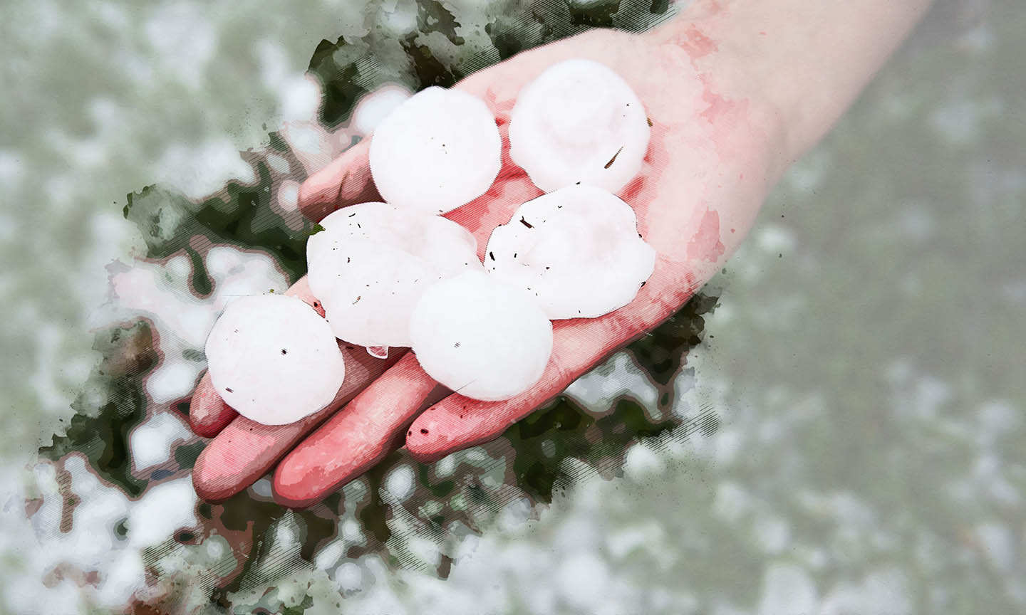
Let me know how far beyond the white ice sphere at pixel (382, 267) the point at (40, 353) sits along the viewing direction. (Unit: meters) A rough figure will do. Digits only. 0.07
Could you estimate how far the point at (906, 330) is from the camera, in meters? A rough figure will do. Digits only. 0.34
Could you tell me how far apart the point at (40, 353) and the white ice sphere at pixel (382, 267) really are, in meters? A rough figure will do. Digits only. 0.15
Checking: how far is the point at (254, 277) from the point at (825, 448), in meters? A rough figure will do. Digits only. 0.21
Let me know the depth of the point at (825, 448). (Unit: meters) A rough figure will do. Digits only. 0.34
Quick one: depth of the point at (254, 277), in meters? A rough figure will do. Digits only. 0.34
